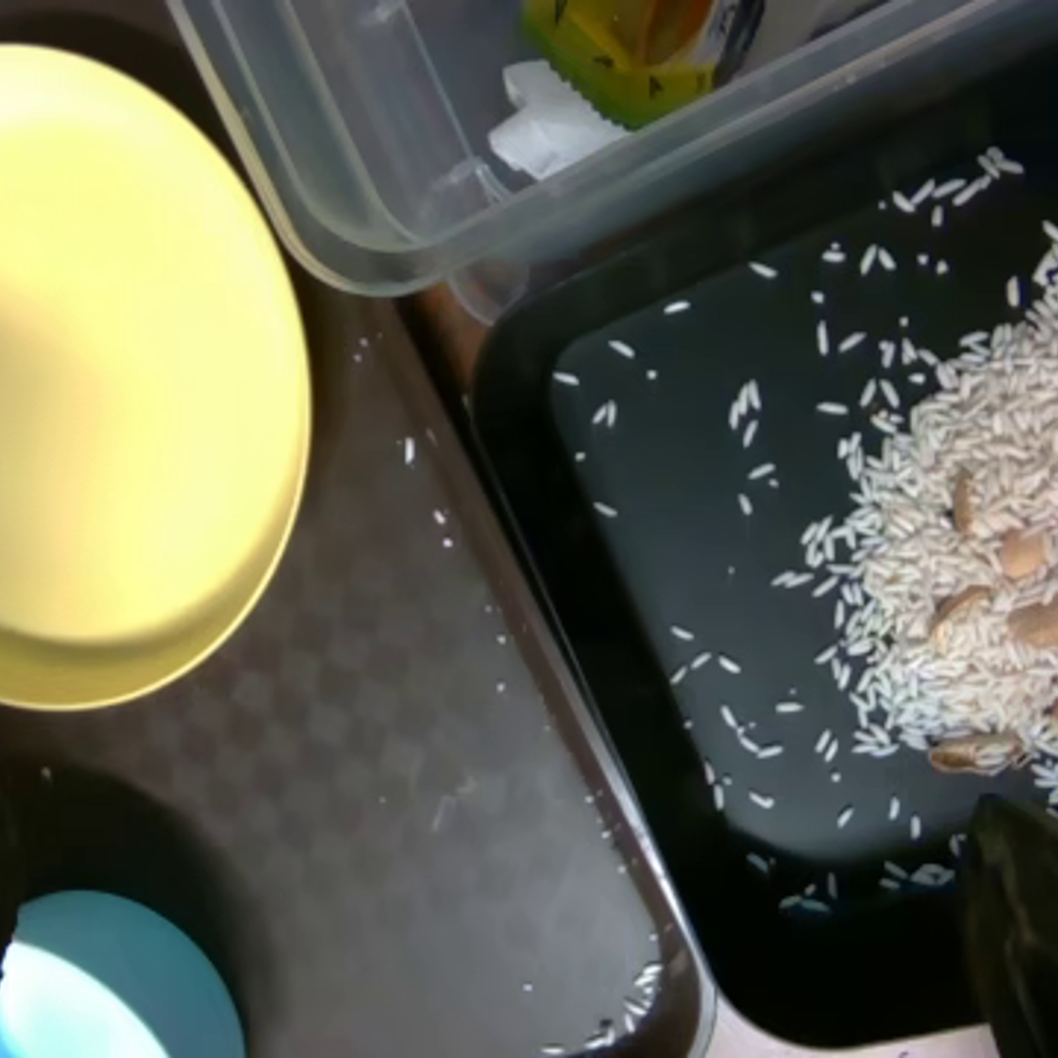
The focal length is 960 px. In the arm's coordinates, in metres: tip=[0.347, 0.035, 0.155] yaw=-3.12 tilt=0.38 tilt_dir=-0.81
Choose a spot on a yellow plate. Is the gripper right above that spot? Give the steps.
Yellow plate: at (30, 362)
Spot straight below the gripper: (638, 570)
Error right in the image ~ -0.182 m
Error up in the image ~ 0.053 m
Image right, in the arm's axes = (cos(yaw), sin(yaw)) = (cos(-3.12), sin(-3.12)) = (-1.000, -0.022)
Image up, in the arm's axes = (-sin(yaw), cos(yaw)) = (0.022, -1.000)
Move = error right * image right + error up * image up = -0.182 * (-1.000, -0.022) + 0.053 * (0.022, -1.000) = (0.183, -0.049) m
Goal = tip + move = (0.347, 0.035) + (0.183, -0.049) = (0.530, -0.014) m
Distance to move = sqrt(0.183**2 + (-0.049)**2) = 0.189 m
Lined up (within 0.02 m)? 0.189 >= 0.02, so no
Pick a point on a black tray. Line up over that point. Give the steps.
Black tray: at (847, 980)
Spot straight below the gripper: (638, 570)
Error right in the image ~ 0.058 m
Error up in the image ~ -0.104 m
Image right, in the arm's axes = (cos(yaw), sin(yaw)) = (cos(-3.12), sin(-3.12)) = (-1.000, -0.022)
Image up, in the arm's axes = (-sin(yaw), cos(yaw)) = (0.022, -1.000)
Move = error right * image right + error up * image up = 0.058 * (-1.000, -0.022) + (-0.104) * (0.022, -1.000) = (-0.060, 0.103) m
Goal = tip + move = (0.347, 0.035) + (-0.060, 0.103) = (0.287, 0.138) m
Distance to move = sqrt((-0.060)**2 + 0.103**2) = 0.119 m
Lined up before moving (within 0.02 m)? 0.119 >= 0.02, so no
